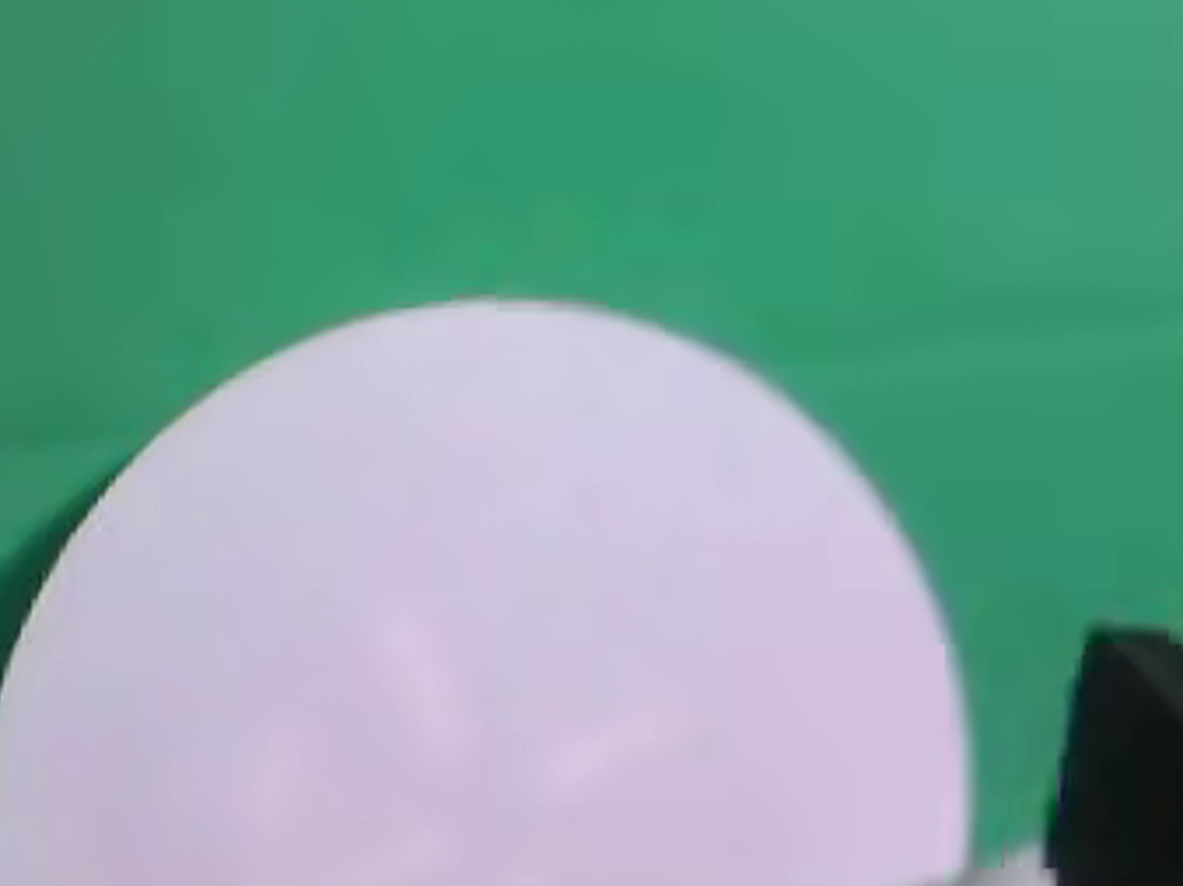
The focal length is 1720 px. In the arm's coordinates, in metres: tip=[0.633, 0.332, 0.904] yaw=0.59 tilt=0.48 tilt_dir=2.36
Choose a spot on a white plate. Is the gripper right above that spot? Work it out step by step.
White plate: pixel (470, 751)
Spot straight below the gripper: (588, 642)
Error right in the image: about -0.014 m
Error up in the image: about -0.014 m
Image right, in the arm's axes = (cos(yaw), sin(yaw)) = (cos(0.59), sin(0.59)) = (0.831, 0.556)
Image up, in the arm's axes = (-sin(yaw), cos(yaw)) = (-0.556, 0.831)
Move = error right * image right + error up * image up = -0.014 * (0.831, 0.556) + (-0.014) * (-0.556, 0.831) = (-0.004, -0.019) m
New position = tip + move = (0.633, 0.332) + (-0.004, -0.019) = (0.629, 0.313) m
Length of the move = sqrt((-0.004)^2 + (-0.019)^2) = 0.019 m
Lined up (within 0.02 m)? 0.019 < 0.02, so yes
